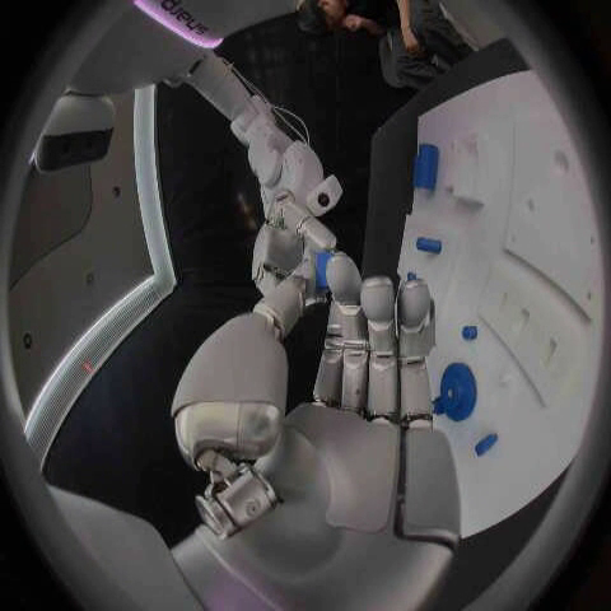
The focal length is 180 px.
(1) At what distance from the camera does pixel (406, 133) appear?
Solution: 0.280 m
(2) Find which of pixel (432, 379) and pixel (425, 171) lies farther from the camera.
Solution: pixel (432, 379)
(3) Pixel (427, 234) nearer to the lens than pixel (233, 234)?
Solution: yep
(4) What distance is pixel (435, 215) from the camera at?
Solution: 0.219 m
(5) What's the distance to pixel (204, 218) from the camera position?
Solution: 1.227 m
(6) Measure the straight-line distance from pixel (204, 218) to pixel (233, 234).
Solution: 0.322 m
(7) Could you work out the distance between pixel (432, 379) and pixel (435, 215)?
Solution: 0.217 m
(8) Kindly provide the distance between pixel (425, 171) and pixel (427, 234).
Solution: 0.084 m
